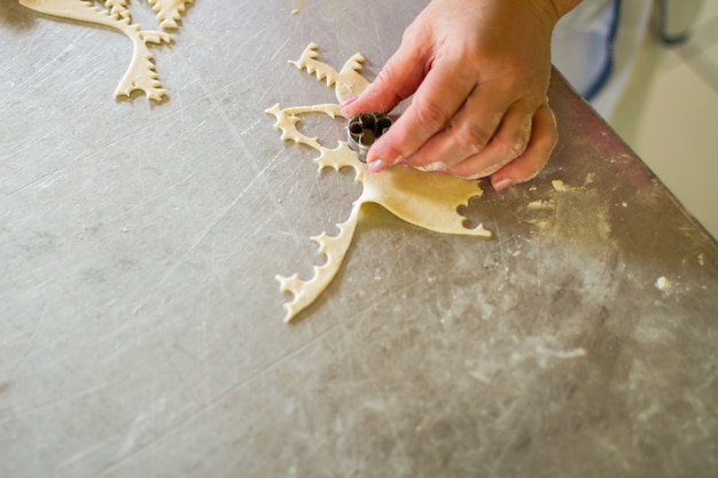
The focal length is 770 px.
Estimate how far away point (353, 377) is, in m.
0.40
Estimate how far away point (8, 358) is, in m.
0.41
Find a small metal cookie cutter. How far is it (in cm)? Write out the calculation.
Position in the image: (366, 131)
Edge pixels: (352, 148), (382, 112)
Size in pixels = sqrt((382 - 352)^2 + (148 - 112)^2) = 47 px
Actual size ≈ 2.8 cm
Depth = focal length * actual size / size in pixels = 770 * 2.8 / 47 = 45.9 cm
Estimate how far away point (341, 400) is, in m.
0.40
